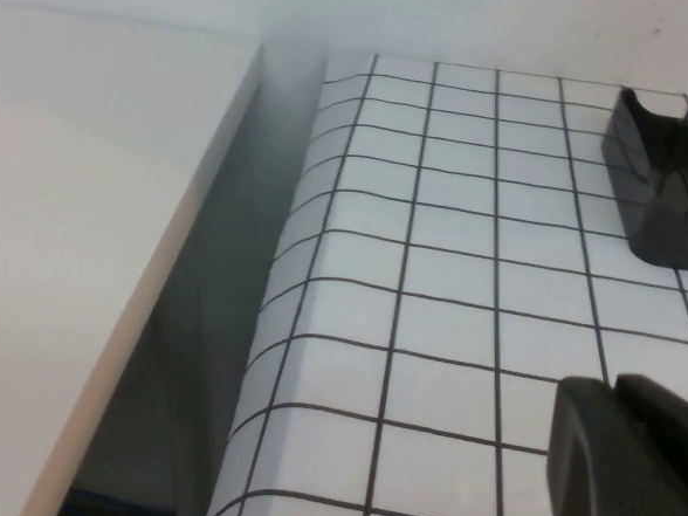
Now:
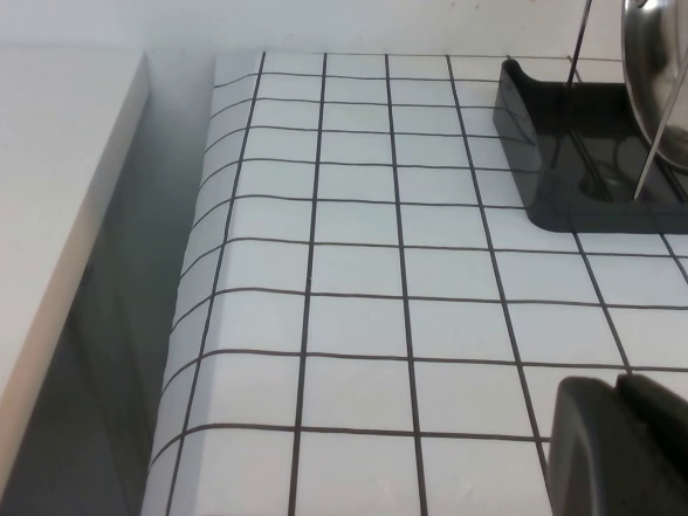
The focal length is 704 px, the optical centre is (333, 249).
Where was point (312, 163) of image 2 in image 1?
[415, 166]
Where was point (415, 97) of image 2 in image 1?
[523, 115]
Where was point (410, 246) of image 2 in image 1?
[505, 260]
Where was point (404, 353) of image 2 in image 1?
[491, 364]
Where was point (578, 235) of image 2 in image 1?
[679, 272]
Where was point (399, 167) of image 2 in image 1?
[501, 182]
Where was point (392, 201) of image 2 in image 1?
[491, 214]
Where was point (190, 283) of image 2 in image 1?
[284, 267]
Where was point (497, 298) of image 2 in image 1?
[591, 324]
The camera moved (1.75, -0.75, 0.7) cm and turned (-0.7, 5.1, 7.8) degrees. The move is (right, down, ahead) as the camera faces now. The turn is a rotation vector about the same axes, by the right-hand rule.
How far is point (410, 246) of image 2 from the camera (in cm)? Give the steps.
Same point in image 1: (505, 260)
Lens distortion: small
Corrected for the turn = (505, 260) rotated by (0.7, -5.1, -7.8) degrees = (439, 232)
Shift in x = 439 - 410 = 29 px
Pixels from centre = 439 - 333 = 106 px
Depth = (focal length * move right - pixels from centre * move ahead) / shift = (704 * 1.75 - 106 * 0.7) / 29 = (1232 - 74.2) / 29 = 1157.8 / 29 = 39.9 cm
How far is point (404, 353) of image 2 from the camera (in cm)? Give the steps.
Same point in image 1: (491, 364)
Lens distortion: small
Corrected for the turn = (491, 364) rotated by (0.7, -5.1, -7.8) degrees = (439, 336)
Shift in x = 439 - 404 = 35 px
Pixels from centre = 439 - 333 = 106 px
Depth = (focal length * move right - pixels from centre * move ahead) / shift = (704 * 1.75 - 106 * 0.7) / 35 = (1232 - 74.2) / 35 = 1157.8 / 35 = 33.1 cm
